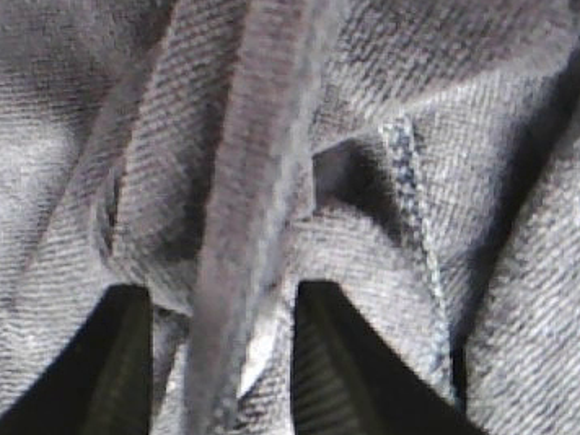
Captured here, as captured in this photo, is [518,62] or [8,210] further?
[8,210]

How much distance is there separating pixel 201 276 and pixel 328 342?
1.9 cm

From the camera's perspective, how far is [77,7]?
6.12 inches

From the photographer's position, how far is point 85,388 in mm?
88

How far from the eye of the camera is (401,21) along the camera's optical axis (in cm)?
12.4

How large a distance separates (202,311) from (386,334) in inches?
2.20

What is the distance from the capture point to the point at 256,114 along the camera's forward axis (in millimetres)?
97

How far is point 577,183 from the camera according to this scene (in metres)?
0.148

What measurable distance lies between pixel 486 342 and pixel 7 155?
10.4 centimetres

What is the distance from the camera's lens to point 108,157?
14.5cm

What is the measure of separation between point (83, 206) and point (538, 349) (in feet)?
0.290

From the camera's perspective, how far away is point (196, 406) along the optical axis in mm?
107

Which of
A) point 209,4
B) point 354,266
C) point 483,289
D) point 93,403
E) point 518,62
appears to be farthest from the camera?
point 483,289

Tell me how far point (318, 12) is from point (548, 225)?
81 mm

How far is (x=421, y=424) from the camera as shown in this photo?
84 millimetres

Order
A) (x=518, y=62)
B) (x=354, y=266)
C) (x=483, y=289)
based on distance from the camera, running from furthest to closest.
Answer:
1. (x=483, y=289)
2. (x=354, y=266)
3. (x=518, y=62)

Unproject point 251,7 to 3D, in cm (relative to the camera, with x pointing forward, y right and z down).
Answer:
(9.7, -0.5, -2.6)

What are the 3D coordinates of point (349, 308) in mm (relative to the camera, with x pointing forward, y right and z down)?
(110, 8, 12)

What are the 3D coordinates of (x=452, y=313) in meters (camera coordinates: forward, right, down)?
(0.175, 0.033, 0.020)

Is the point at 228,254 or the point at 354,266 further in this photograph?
the point at 354,266

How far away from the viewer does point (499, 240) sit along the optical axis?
169 mm

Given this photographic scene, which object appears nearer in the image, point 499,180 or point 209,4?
point 209,4

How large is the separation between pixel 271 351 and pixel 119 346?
5.6 cm
